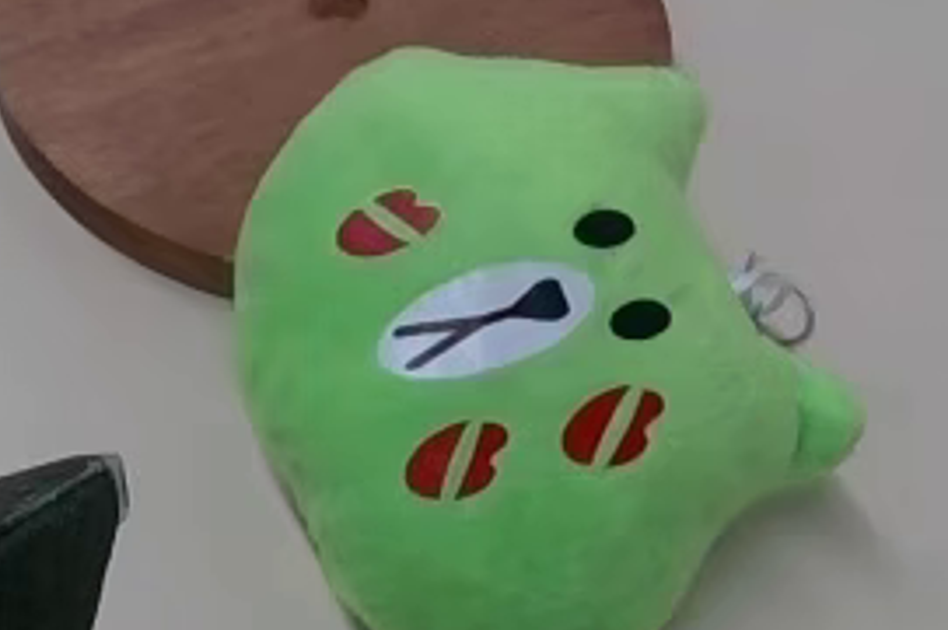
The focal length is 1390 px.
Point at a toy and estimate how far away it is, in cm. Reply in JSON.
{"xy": [519, 400], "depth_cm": 19.8}
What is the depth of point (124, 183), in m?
0.254
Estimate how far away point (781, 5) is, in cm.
32.0
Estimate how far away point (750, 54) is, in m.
0.309
